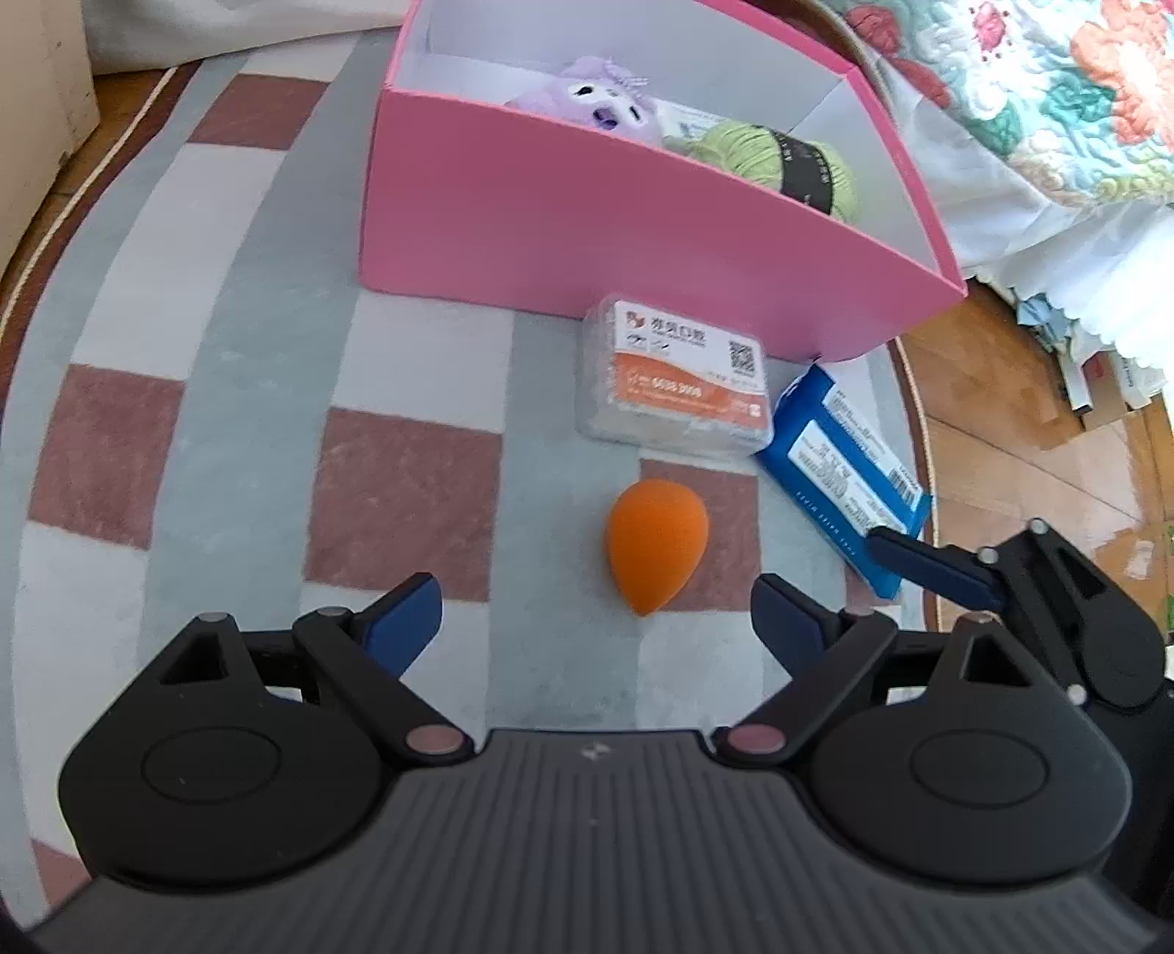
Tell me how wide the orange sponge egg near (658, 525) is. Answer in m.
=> 0.039
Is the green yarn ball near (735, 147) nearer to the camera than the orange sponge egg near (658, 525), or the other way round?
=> orange sponge egg
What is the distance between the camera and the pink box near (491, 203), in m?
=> 0.174
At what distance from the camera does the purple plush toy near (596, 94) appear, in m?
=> 0.261
